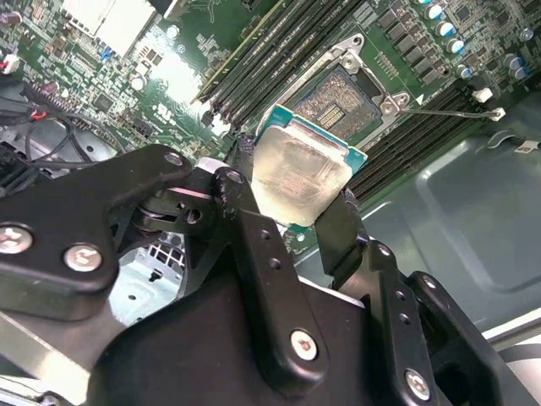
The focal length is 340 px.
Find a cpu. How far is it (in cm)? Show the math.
Pixel: (291, 182)
Edges: (253, 148), (336, 195)
Size in pixels = sqrt((336 - 253)^2 + (195 - 148)^2) = 95 px
True size ≈ 4.2 cm
Distance from the camera = focal length * true size / size in pixels = 340 * 4.2 / 95 = 15.0 cm
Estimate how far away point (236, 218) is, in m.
0.09
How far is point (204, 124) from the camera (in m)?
0.25
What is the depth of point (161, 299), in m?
0.26
